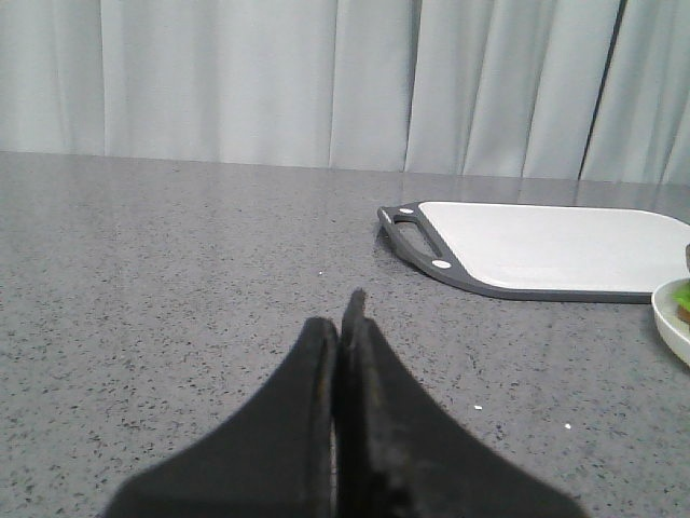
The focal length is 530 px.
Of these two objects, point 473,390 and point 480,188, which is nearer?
point 473,390

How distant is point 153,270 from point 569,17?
661 millimetres

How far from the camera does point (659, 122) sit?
2.672 feet

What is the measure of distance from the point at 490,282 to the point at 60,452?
29.9 centimetres

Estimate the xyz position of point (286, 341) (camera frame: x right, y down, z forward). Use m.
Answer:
(-0.036, 0.064, 0.320)

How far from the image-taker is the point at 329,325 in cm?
11.3

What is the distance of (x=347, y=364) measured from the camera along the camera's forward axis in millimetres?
106

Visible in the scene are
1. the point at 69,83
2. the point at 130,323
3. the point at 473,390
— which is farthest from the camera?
the point at 69,83

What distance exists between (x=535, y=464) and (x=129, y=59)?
686 mm

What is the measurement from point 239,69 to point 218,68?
0.029 metres

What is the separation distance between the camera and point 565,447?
250mm

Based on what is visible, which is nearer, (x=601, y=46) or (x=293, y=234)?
(x=293, y=234)

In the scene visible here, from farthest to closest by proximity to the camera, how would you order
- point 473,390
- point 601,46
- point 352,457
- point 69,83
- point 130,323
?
point 601,46
point 69,83
point 130,323
point 473,390
point 352,457

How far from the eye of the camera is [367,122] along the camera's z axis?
2.502 feet

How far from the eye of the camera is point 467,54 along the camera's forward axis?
0.742 m

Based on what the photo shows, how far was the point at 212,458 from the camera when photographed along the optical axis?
6.1 centimetres

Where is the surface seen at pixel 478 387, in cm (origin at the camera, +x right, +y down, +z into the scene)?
(7.2, 8.3, 28.8)

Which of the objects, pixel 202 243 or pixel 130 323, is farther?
pixel 202 243

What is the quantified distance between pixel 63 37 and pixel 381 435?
0.774 meters

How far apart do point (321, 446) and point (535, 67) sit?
2.642 ft

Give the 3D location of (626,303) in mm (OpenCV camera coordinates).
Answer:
(214, 52, 407)

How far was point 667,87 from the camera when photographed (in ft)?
2.607

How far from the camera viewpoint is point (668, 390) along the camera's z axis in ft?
0.983
